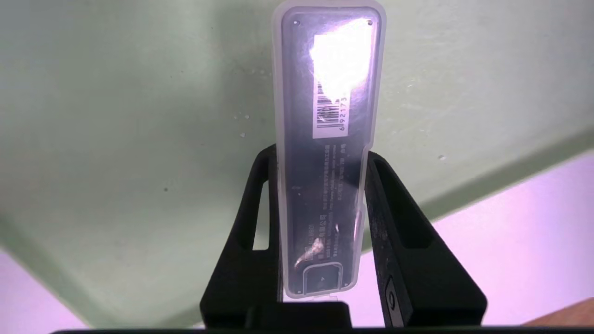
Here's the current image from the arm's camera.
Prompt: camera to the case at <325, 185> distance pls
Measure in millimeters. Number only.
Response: 135

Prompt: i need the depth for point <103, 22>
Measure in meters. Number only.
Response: 0.138

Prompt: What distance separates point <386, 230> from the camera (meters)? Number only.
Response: 0.101

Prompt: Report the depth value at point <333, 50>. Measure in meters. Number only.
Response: 0.109

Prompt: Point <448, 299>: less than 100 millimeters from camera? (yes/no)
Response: Yes.

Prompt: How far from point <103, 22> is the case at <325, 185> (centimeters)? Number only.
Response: 12.8

